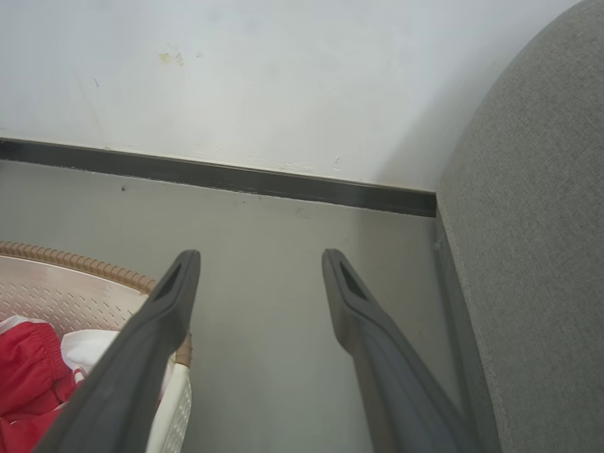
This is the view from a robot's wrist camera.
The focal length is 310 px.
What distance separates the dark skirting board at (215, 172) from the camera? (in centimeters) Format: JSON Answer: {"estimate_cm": 49.3}
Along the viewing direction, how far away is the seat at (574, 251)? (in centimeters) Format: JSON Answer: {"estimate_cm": 17.9}
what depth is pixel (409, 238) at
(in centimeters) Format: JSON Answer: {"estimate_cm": 46.2}
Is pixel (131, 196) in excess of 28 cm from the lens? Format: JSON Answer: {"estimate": true}
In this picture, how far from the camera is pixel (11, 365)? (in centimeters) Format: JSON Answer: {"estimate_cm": 23.4}
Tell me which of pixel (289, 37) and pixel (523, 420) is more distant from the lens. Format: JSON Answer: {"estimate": "pixel (289, 37)"}
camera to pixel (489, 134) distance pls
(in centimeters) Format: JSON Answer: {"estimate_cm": 29.4}
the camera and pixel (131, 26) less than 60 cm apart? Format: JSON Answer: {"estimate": true}
